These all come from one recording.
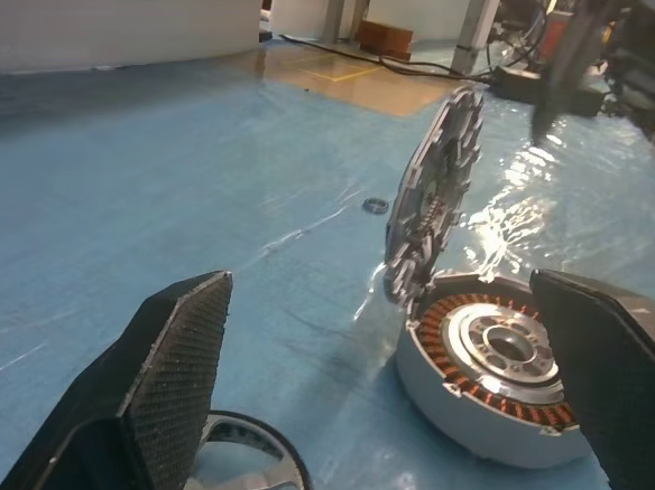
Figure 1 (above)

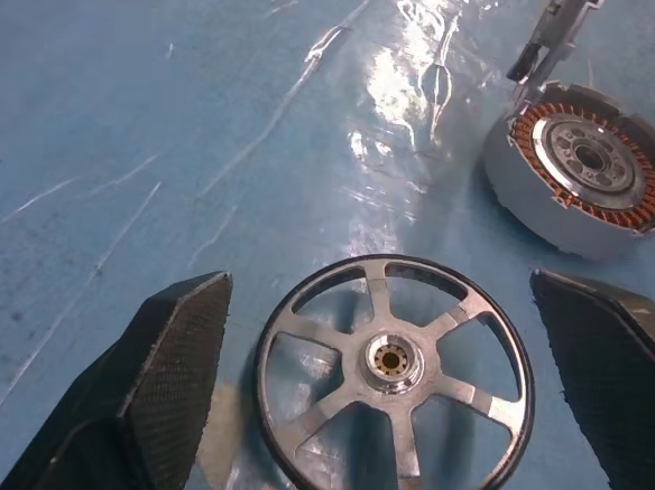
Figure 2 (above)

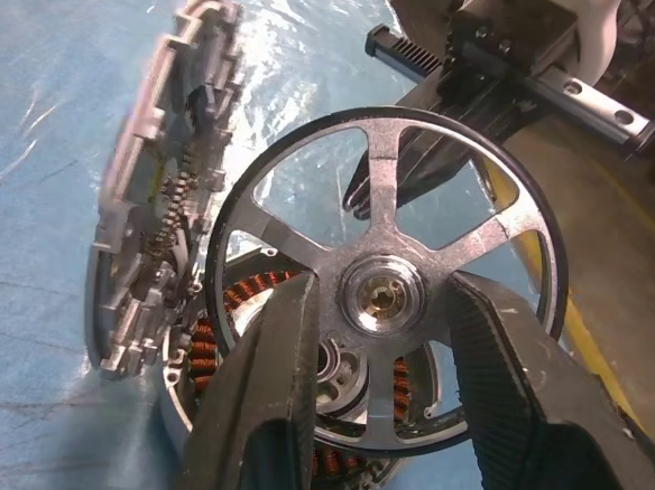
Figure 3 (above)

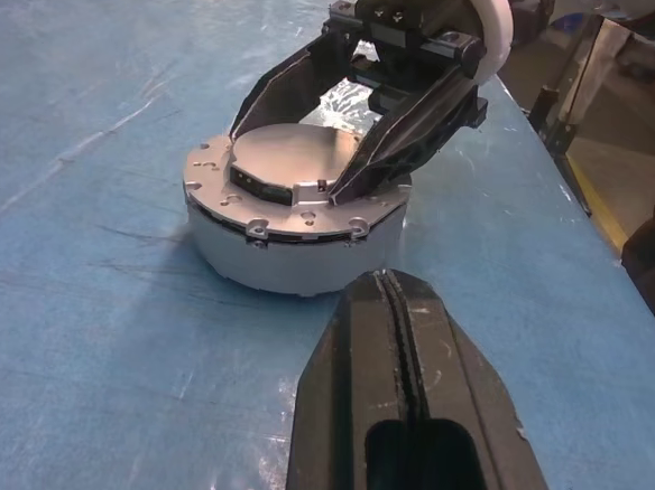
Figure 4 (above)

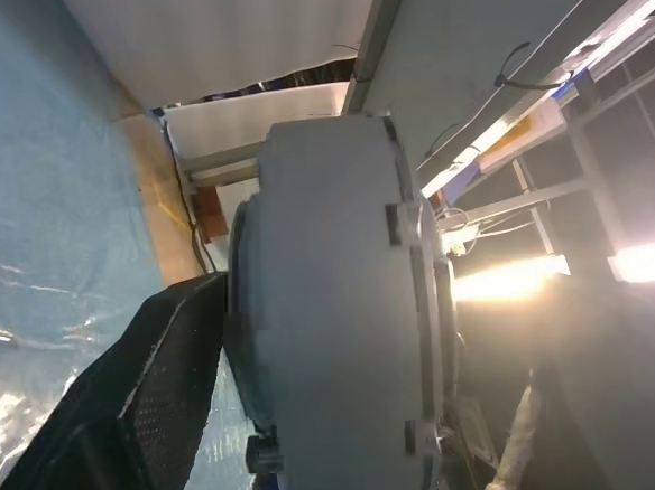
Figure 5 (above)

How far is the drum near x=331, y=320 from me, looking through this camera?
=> 7.4 centimeters
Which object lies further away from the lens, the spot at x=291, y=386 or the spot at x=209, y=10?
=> the spot at x=209, y=10
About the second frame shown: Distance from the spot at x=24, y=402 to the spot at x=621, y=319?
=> 15.7 centimeters
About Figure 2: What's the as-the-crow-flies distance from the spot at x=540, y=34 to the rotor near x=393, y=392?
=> 15.1 centimeters
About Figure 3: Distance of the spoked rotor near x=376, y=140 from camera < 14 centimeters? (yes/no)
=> yes
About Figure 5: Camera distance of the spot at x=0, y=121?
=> 30.3 centimeters
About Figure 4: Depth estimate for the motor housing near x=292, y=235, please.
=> 15.4 centimeters
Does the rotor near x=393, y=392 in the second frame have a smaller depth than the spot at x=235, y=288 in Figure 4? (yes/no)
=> yes
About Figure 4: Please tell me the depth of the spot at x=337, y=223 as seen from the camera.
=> 15.7 centimeters
